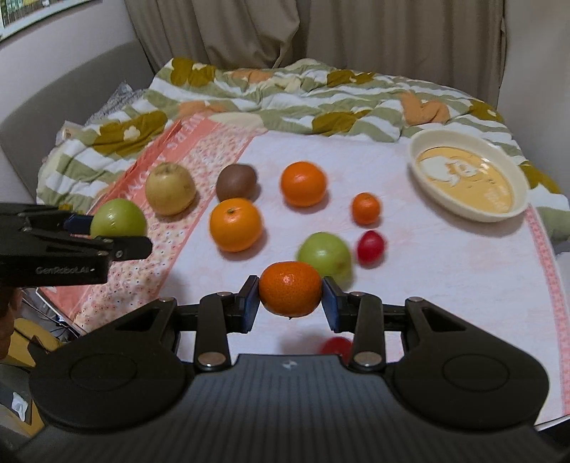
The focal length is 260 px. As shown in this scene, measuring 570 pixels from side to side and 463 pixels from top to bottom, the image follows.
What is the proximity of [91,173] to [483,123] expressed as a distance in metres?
1.496

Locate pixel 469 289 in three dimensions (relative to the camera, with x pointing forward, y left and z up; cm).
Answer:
(22.2, -18.7, -7.3)

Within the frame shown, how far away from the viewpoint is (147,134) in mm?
930

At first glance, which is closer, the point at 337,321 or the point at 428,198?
the point at 337,321

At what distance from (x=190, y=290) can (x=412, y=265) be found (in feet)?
0.769

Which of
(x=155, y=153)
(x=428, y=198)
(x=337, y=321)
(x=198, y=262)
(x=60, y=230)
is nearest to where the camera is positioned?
(x=337, y=321)

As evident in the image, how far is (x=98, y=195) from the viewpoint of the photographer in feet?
2.416

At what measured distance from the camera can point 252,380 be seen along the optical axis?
5.0 cm

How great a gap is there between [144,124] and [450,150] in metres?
1.056

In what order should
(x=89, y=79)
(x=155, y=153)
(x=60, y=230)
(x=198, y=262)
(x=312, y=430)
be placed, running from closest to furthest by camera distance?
(x=312, y=430) < (x=60, y=230) < (x=198, y=262) < (x=155, y=153) < (x=89, y=79)

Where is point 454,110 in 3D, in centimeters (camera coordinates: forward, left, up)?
(81.8, -64.1, 41.6)

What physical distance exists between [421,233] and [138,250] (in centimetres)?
28.5

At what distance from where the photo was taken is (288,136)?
17.73 inches

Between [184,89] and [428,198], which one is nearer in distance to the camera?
[428,198]

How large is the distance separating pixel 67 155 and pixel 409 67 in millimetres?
1684

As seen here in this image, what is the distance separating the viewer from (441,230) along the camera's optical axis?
0.913ft

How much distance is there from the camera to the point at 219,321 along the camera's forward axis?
7.8 centimetres

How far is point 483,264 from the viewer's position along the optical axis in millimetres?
238

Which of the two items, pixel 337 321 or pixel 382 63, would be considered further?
pixel 382 63

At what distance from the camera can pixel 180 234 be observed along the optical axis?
31.7cm

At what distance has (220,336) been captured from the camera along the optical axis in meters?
0.069

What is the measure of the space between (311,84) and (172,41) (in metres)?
1.002

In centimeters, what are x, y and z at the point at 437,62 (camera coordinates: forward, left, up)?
(110.4, -82.1, 85.7)
